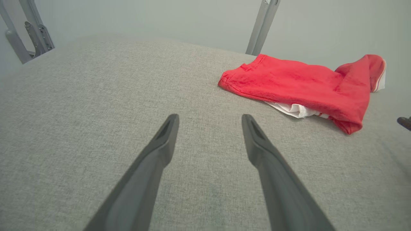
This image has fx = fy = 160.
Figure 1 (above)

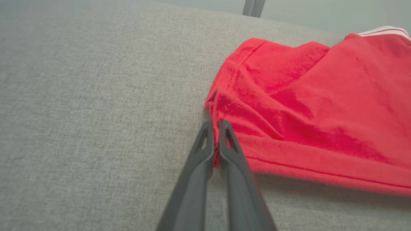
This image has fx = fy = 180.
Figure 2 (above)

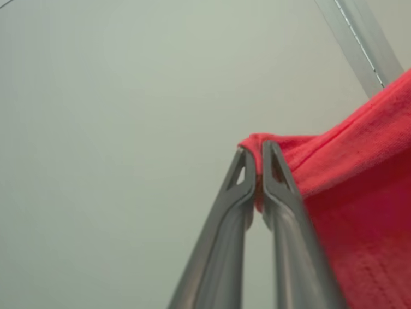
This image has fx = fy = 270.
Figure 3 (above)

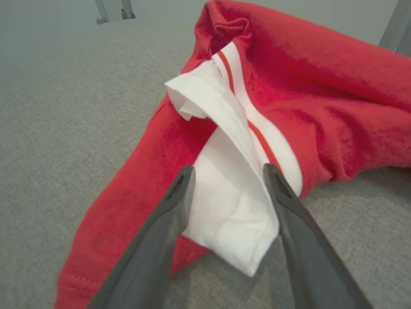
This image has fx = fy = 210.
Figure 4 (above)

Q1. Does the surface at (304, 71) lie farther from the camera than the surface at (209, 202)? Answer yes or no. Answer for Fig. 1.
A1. Yes.

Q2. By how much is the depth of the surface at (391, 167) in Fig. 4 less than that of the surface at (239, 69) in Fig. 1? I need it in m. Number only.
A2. 0.159

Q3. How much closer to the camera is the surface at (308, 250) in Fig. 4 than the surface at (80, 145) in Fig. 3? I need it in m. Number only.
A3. 0.469

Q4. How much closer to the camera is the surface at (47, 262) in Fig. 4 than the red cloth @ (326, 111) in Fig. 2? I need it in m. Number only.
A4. 0.042

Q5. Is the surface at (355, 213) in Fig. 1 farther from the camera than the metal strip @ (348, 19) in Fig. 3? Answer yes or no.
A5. No.

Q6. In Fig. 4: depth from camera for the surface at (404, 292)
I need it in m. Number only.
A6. 0.091

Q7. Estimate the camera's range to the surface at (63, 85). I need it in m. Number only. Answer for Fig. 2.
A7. 0.158

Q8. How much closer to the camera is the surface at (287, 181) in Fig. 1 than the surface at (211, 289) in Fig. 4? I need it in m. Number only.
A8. 0.041

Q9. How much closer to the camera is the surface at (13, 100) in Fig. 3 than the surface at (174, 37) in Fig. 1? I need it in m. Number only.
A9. 0.155

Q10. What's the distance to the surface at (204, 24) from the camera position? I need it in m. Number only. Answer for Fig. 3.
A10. 0.474

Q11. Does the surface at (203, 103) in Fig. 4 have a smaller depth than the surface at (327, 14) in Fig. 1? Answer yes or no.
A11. Yes.

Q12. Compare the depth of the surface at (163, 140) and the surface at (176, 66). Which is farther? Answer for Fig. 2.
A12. surface at (176, 66)

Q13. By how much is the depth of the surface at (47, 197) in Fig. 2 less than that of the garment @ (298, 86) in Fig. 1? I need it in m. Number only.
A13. 0.166

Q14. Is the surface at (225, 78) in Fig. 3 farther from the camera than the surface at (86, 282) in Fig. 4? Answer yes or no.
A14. Yes.

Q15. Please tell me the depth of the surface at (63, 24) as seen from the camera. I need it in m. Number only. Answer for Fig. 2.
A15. 0.224

